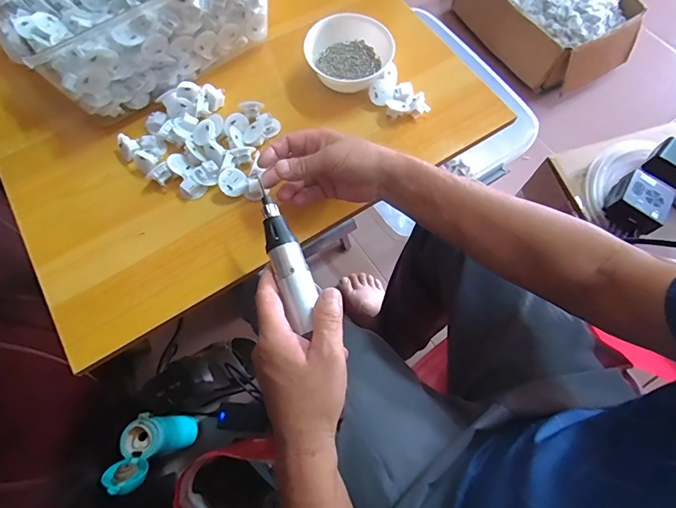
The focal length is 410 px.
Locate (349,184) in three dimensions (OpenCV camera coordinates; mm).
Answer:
(12, -76, 437)

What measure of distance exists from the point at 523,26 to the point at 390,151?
2.912 feet

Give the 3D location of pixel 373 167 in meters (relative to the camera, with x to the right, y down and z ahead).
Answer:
(0.037, -0.090, 0.417)

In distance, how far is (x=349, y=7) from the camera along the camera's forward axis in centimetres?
61.2

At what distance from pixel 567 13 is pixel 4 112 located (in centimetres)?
120.4

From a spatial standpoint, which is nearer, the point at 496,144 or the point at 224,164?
the point at 224,164

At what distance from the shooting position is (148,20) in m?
0.433

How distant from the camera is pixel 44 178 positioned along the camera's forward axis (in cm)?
49.2

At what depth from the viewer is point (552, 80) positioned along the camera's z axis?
1.065 m

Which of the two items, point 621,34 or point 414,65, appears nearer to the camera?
point 414,65

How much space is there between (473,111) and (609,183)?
32.4 centimetres

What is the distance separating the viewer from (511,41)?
106.9 centimetres

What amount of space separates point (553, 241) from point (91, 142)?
1.789ft

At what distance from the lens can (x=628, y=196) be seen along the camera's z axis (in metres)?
0.618

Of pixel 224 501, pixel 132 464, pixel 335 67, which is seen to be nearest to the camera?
pixel 335 67

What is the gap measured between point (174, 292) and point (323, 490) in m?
0.262

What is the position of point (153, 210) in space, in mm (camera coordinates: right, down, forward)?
(-217, -52, 485)

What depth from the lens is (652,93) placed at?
1121mm

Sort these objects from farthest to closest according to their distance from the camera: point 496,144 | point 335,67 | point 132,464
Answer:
point 496,144
point 132,464
point 335,67

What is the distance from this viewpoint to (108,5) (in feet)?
1.562

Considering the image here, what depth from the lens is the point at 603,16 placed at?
3.328 ft

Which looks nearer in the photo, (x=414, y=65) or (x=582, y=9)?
(x=414, y=65)

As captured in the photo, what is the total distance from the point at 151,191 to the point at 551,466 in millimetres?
500
